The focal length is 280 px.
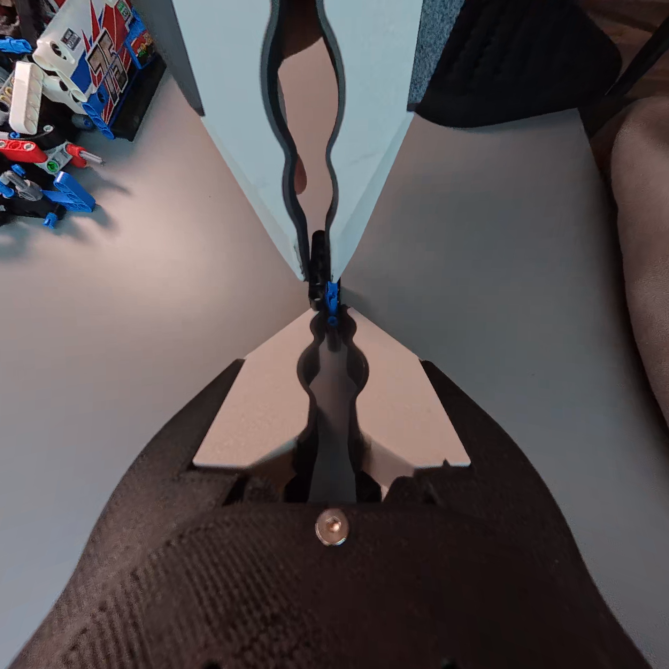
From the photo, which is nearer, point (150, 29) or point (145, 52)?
point (150, 29)

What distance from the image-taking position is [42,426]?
0.141 m

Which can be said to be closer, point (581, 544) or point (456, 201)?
point (581, 544)

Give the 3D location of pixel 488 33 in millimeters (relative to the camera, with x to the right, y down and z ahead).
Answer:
(122, -237, 221)

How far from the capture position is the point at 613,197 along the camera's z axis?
200 mm

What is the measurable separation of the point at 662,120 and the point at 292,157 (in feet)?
0.785

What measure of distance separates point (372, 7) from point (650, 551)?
0.777 feet

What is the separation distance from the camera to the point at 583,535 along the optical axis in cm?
13.3

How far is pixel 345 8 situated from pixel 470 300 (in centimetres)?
14.3

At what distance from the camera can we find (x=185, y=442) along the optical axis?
0.225 ft

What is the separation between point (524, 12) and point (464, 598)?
383mm

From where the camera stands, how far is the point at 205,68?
77 mm

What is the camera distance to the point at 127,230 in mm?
179

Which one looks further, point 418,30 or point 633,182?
point 633,182

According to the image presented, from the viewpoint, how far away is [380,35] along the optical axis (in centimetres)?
7.2

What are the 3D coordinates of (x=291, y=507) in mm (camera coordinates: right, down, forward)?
(-8, 33, 53)

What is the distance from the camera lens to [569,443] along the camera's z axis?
0.146 meters

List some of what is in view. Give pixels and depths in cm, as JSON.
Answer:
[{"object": "grey table", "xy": [181, 289], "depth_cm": 16.7}, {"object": "beige cloth", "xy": [644, 253], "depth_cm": 15.0}]
